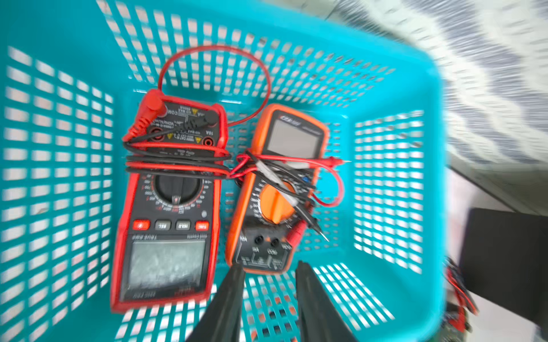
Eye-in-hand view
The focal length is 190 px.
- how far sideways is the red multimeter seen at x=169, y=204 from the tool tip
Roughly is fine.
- Left by 8cm.
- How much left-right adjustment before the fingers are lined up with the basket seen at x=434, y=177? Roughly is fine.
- Right by 17cm.
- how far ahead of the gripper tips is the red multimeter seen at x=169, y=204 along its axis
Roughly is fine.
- 7cm.
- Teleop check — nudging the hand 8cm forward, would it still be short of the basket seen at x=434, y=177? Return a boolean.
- True
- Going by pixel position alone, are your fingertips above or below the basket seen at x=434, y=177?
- Below.
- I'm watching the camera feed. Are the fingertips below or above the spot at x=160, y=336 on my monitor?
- Above.
